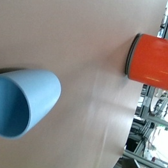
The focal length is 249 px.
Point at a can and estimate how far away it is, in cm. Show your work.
Location: (160, 61)
Edge pixels: (152, 86), (165, 38)
Span in the image = √((165 - 152)² + (86 - 38)²) = 50 px
Real span ≈ 17.1 cm
Depth = focal length · real span / span in the image = 249 · 17.1 / 50 = 85.2 cm
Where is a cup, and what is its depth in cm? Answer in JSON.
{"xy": [18, 104], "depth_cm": 34.0}
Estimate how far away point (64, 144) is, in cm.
61.2
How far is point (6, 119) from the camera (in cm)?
31.3
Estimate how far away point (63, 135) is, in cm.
58.3
